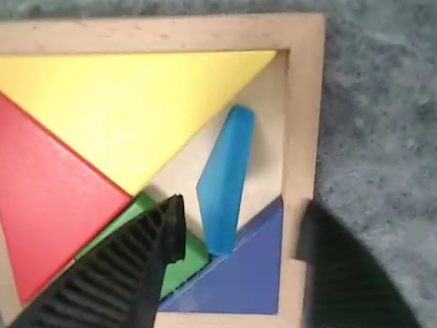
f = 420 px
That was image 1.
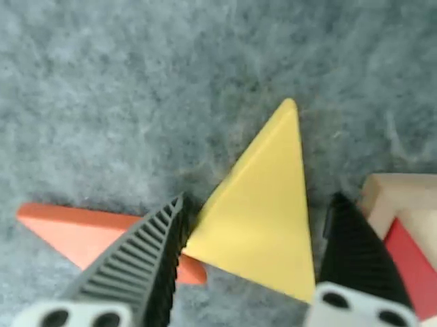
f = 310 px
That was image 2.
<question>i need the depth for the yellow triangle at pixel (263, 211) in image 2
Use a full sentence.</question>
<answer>The camera's distance to the yellow triangle at pixel (263, 211) in image 2 comes out to 10.9 centimetres.</answer>
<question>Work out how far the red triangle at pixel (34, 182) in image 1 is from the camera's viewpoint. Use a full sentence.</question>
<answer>From the look of it, the red triangle at pixel (34, 182) in image 1 is 15.1 centimetres from the camera.</answer>
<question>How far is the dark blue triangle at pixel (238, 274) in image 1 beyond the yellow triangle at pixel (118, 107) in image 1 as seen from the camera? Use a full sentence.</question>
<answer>The front-to-back separation from the yellow triangle at pixel (118, 107) in image 1 back to the dark blue triangle at pixel (238, 274) in image 1 is 2.4 centimetres.</answer>
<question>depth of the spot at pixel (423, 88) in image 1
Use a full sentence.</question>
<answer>The scene depth at the spot at pixel (423, 88) in image 1 is 13.9 centimetres.</answer>
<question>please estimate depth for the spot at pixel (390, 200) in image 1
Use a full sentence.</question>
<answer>The spot at pixel (390, 200) in image 1 appears at a camera distance of 15.7 centimetres.</answer>
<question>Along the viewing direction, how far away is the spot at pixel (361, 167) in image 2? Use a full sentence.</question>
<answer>In camera coordinates, the spot at pixel (361, 167) in image 2 has a depth of 10.5 centimetres.</answer>
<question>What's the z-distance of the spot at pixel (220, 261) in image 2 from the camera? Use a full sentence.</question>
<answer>From the look of it, the spot at pixel (220, 261) in image 2 is 12.2 centimetres from the camera.</answer>
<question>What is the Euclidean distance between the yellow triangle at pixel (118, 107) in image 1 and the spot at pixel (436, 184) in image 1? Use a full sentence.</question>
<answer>The Euclidean distance from the yellow triangle at pixel (118, 107) in image 1 to the spot at pixel (436, 184) in image 1 measures 11.7 centimetres.</answer>
